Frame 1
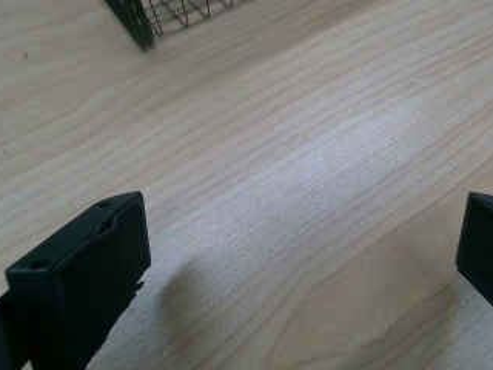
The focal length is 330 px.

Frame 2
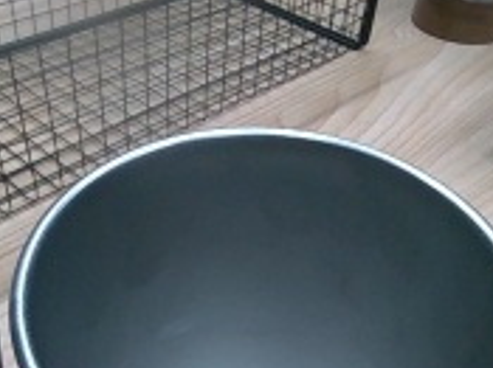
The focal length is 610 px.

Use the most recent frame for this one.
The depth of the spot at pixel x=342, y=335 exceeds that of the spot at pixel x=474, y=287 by four centimetres.
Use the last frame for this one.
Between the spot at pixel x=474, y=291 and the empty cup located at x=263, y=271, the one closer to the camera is the spot at pixel x=474, y=291.
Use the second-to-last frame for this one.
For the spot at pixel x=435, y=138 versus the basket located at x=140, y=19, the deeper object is the basket located at x=140, y=19.
